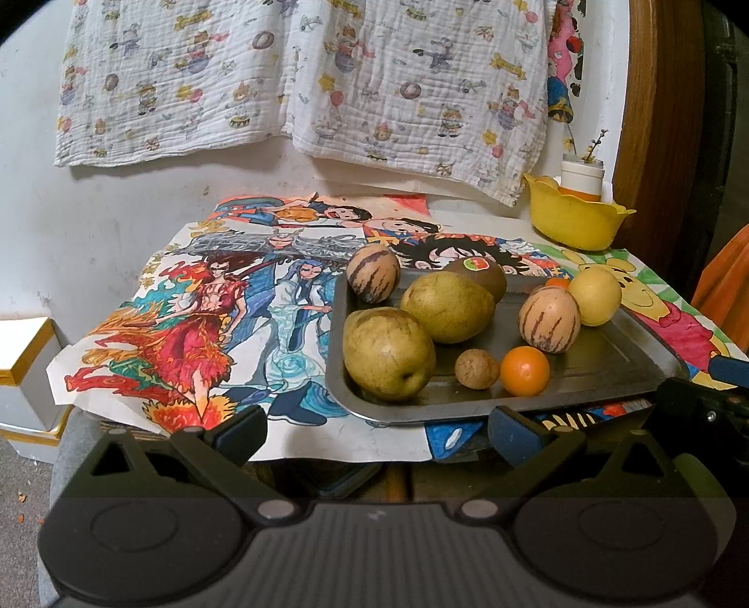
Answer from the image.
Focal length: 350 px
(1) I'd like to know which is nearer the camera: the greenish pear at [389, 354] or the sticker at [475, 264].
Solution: the greenish pear
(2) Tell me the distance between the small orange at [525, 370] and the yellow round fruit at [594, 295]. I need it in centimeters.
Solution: about 14.6 cm
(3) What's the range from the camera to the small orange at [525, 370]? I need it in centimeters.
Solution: about 19.5 cm
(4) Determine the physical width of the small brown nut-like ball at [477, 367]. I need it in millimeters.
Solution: about 26 mm
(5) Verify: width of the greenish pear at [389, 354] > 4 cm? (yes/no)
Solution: yes
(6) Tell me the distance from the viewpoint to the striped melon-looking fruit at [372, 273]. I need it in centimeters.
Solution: about 29.3 cm
